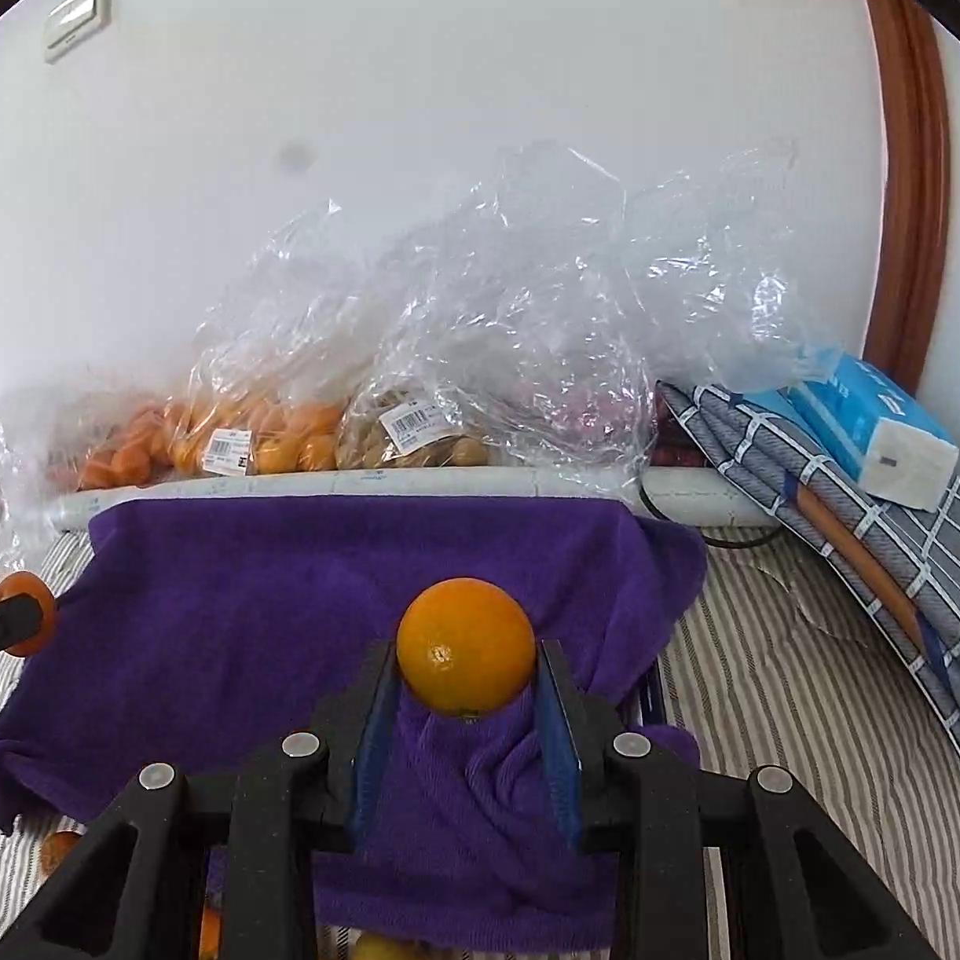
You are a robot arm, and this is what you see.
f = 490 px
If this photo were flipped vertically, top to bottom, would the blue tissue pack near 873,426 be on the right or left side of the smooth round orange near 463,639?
Right.
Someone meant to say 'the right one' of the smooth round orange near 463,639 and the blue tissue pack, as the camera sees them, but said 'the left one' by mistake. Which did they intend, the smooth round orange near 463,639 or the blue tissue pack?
The blue tissue pack.
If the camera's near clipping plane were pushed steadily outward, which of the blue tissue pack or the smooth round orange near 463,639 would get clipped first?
The smooth round orange.
